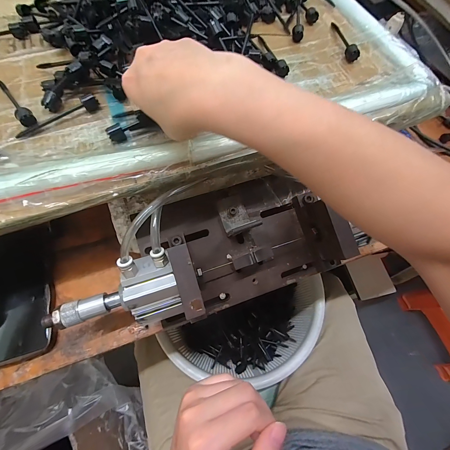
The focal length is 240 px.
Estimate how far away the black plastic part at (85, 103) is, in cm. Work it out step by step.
Endpoints: (15, 136), (100, 107)
Real size ≈ 9.4 cm
Size in the image = √((100 - 15)² + (136 - 107)²) = 90 px
Distance = focal length × real size / size in the image = 240 × 9.4 / 90 = 25.1 cm
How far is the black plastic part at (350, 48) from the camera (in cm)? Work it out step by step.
Endpoints: (333, 22), (351, 63)
Real size ≈ 6.2 cm
Size in the image = √((351 - 333)² + (63 - 22)²) = 45 px
Distance = focal length × real size / size in the image = 240 × 6.2 / 45 = 33.1 cm
